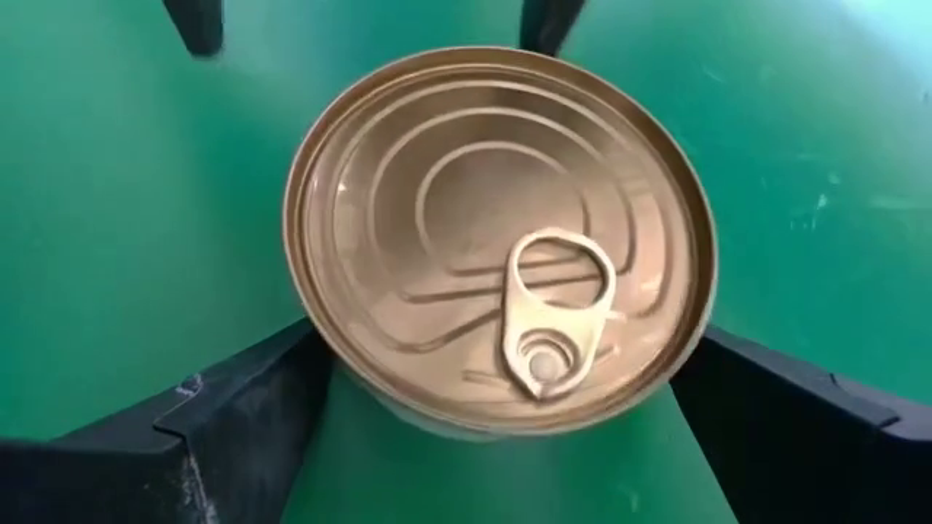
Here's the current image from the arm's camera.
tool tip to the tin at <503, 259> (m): 0.030
